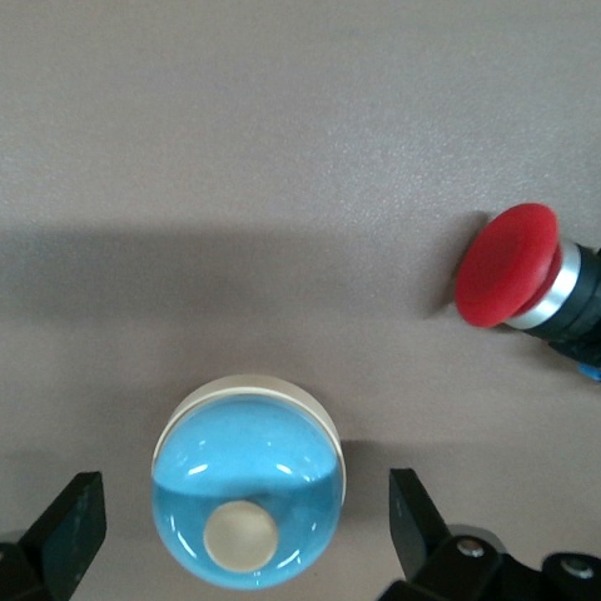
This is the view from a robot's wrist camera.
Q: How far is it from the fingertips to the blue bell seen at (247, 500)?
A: 1.3 in
